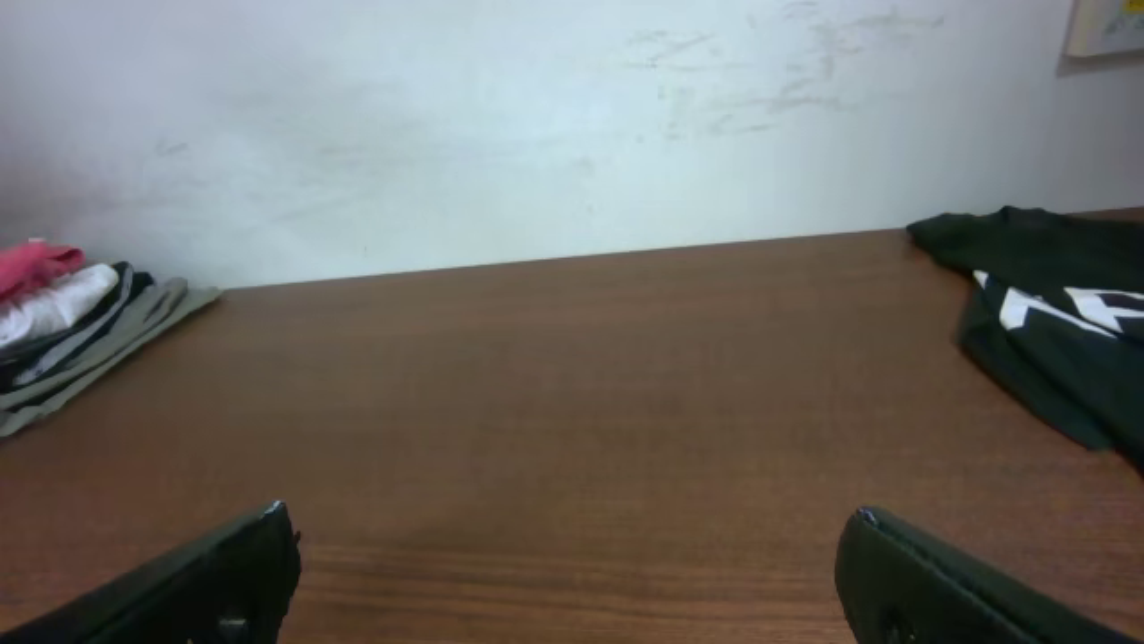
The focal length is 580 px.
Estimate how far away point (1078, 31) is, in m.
0.477
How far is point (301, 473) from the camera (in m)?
0.390
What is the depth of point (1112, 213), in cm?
53.5
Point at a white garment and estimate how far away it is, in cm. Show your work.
Position in the image: (49, 310)
Edges: (48, 287), (66, 327)
Span in the image = √((66 - 48)² + (327 - 287)²) = 44 px
Actual span ≈ 4.2 cm
Distance from the camera = focal length · actual span / span in the image = 580 · 4.2 / 44 = 55.4 cm
